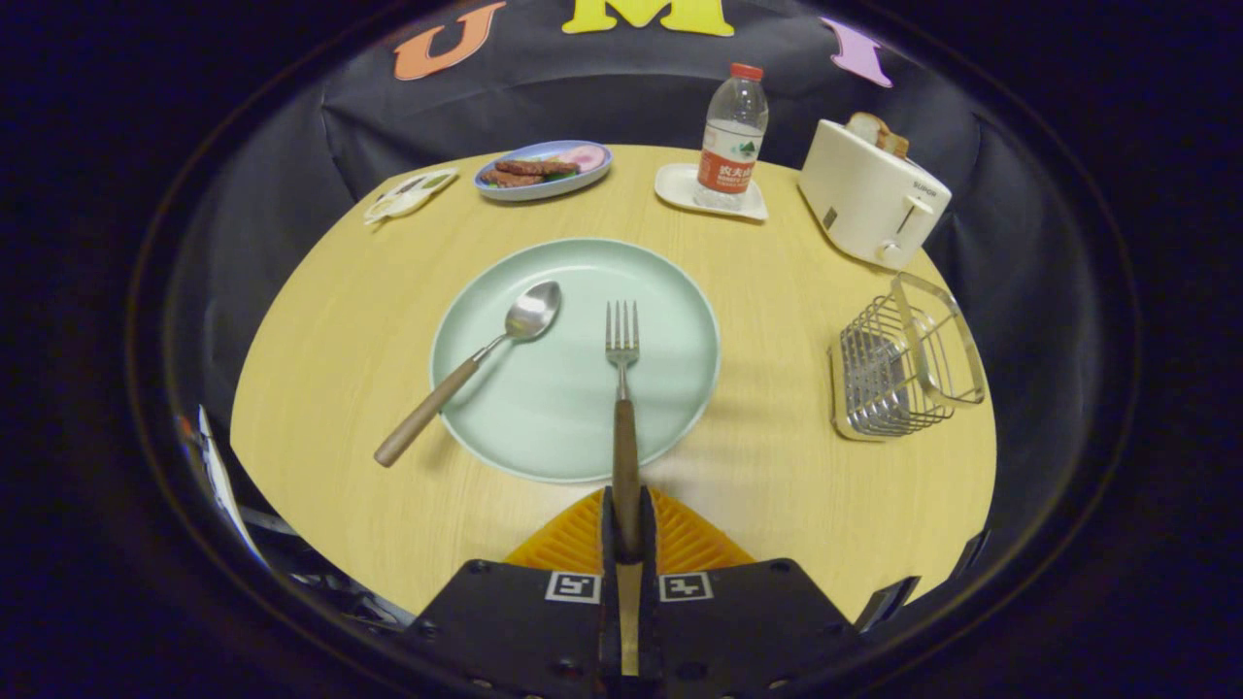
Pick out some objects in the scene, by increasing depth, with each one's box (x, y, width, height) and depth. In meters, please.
light green plate: [430, 239, 291, 244]; 0.197 m
spoon with wooden handle: [374, 281, 187, 186]; 0.230 m
white square plate: [655, 163, 113, 57]; 0.351 m
blue oval plate: [474, 140, 139, 62]; 0.399 m

